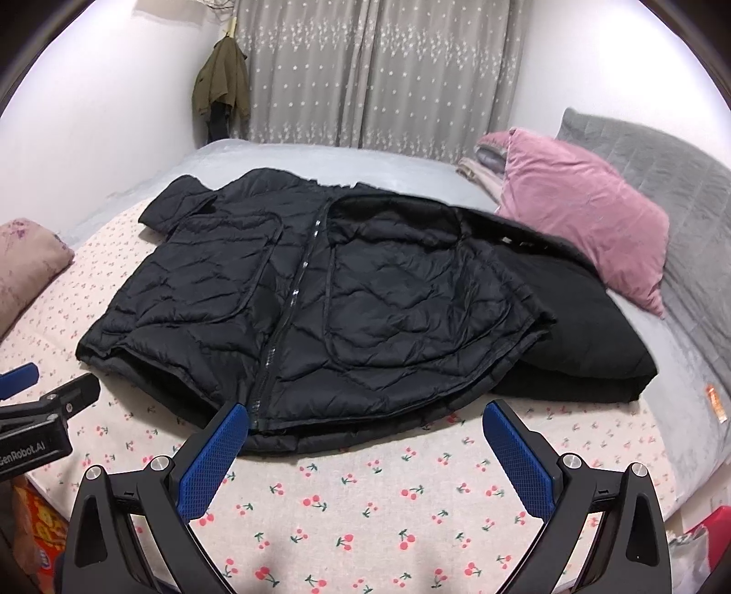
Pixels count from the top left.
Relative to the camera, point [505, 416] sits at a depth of 9 cm.
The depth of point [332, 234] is 41 cm.
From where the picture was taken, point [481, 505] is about 19 cm away.
